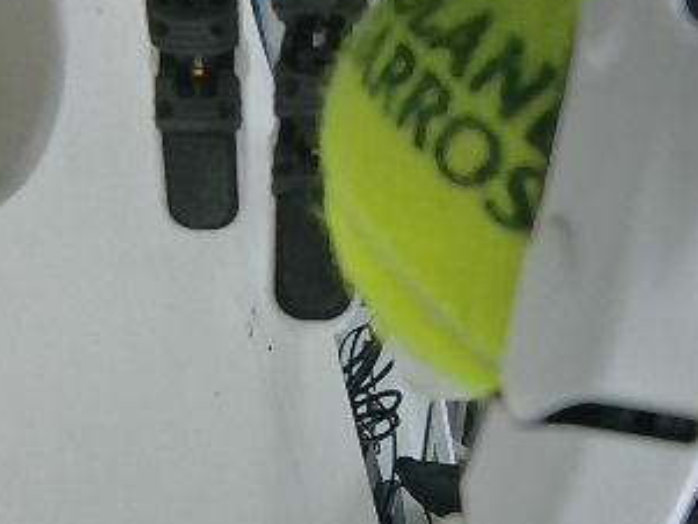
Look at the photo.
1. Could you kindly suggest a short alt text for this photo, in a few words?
Tennis ball against a white gripper
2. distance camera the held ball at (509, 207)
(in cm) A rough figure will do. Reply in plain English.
Looks like 10 cm.
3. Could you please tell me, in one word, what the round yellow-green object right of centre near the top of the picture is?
Ball
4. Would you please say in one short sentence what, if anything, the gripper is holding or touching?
The white gripper part on the right is touching a yellow-green tennis ball.
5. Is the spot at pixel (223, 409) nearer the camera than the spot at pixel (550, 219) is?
No
